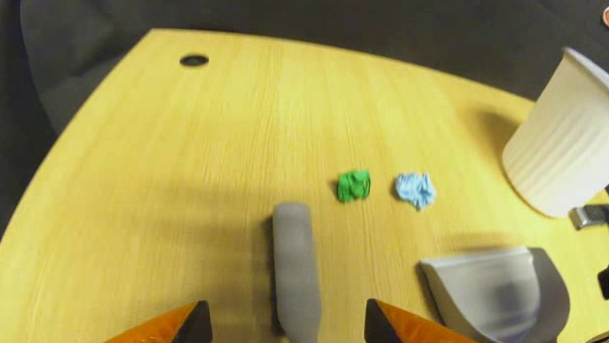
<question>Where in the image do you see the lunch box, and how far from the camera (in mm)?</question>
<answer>I can't see the lunch box here.</answer>
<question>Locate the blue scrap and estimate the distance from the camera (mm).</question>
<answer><416, 190>, 343 mm</answer>
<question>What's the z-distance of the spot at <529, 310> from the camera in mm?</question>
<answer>I'd say 243 mm.</answer>
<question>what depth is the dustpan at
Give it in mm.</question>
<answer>About 255 mm from the camera.</answer>
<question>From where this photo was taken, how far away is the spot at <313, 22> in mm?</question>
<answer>About 505 mm.</answer>
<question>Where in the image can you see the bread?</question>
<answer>I can't spot any bread.</answer>
